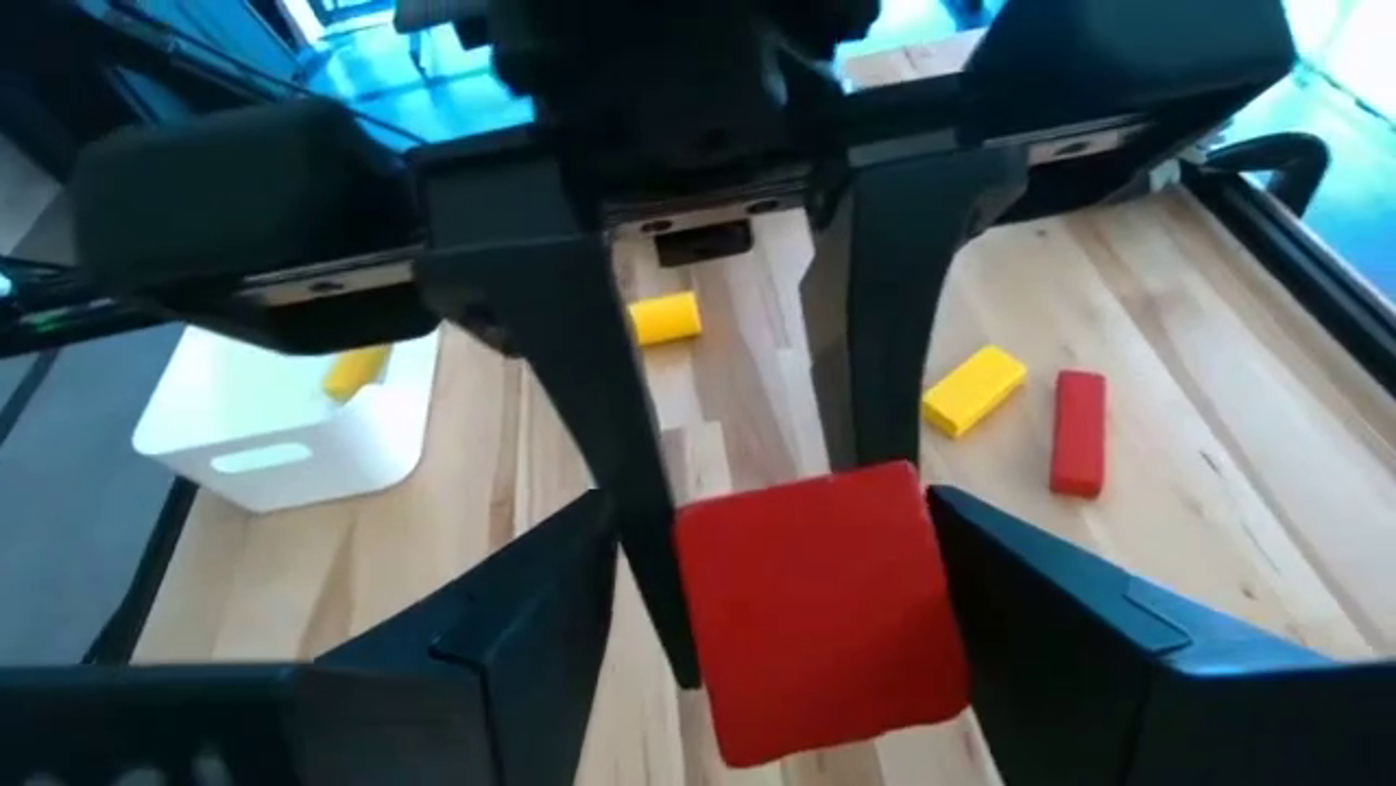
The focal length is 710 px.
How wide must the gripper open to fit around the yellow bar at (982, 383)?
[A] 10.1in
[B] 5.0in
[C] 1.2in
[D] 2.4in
C
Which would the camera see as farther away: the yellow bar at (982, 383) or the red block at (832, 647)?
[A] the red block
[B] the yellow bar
B
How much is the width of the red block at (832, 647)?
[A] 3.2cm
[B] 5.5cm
A
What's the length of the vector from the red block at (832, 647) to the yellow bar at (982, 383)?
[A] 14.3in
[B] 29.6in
A
